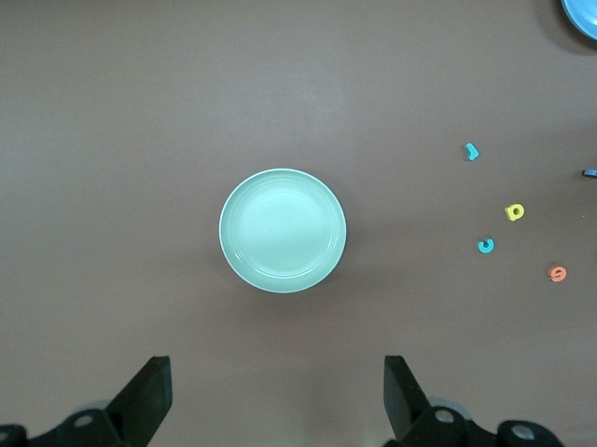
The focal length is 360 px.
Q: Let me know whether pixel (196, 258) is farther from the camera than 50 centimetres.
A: yes
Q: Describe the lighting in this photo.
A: Soft, with faint shadows.
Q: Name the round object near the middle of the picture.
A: It is a pale green plate.
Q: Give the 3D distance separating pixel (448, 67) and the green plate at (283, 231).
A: 35.6 centimetres
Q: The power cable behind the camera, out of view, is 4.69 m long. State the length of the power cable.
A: 4.69 m
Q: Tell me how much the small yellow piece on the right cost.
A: Can't tell from the photo.
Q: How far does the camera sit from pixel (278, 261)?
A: 58.9 centimetres
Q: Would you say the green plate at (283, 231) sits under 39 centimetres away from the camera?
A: no
